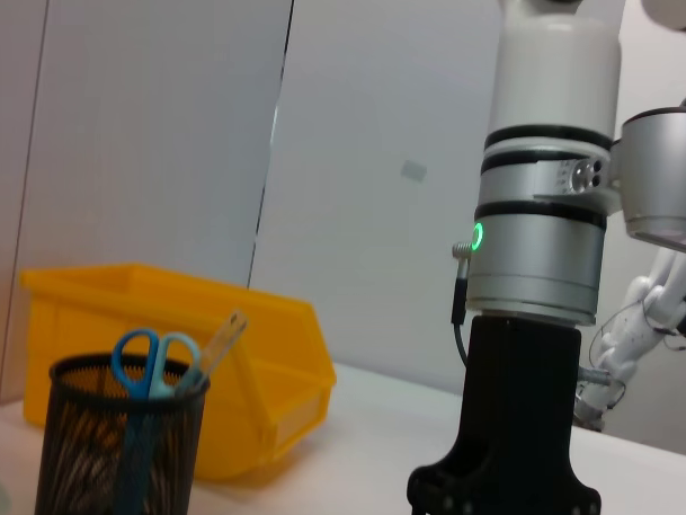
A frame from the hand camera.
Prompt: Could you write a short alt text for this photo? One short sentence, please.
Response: A robot arm stands over a white table beside a mesh cup of scissors and a yellow bin.

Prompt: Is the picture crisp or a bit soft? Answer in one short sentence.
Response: The picture is a bit soft, with slightly blurred edges.

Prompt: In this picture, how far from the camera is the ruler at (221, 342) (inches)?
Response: 15 inches

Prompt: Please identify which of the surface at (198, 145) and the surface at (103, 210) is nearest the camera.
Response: the surface at (103, 210)

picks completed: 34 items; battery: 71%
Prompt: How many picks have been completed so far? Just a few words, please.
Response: 34 items

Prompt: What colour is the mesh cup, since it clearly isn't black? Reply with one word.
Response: Black

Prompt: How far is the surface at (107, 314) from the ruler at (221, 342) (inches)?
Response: 6 inches

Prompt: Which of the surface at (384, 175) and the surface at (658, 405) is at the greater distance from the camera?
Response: the surface at (658, 405)

